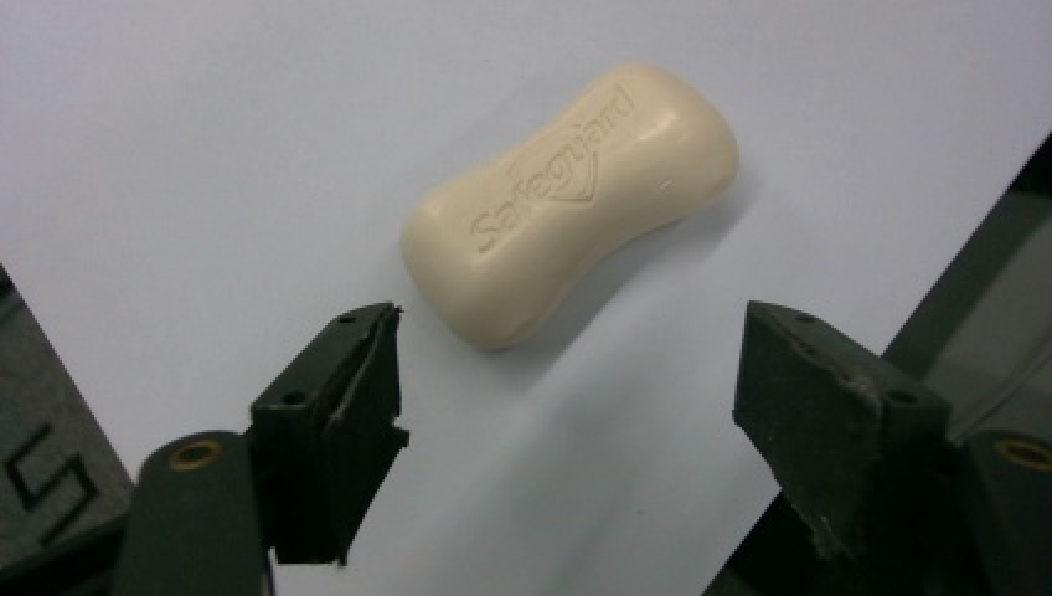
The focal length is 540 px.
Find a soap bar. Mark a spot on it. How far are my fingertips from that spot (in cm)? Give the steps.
Where the fingertips would meet: pixel (572, 334), depth ≈ 11.4 cm
Soap bar: pixel (571, 202), depth ≈ 13.2 cm
Forward = object depth - fingertip depth = 13.2 - 11.4 = 1.8 cm
Right of the fingertips ≈ 0.2 cm
Down from the fingertips ≈ -3.1 cm
Total distance = √(forward² + right² + down²) = √(1.8² + 0.2² + (-3.1)²) = 3.6 cm
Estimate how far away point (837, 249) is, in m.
0.144
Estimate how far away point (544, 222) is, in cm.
13.1
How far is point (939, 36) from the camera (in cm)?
16.0
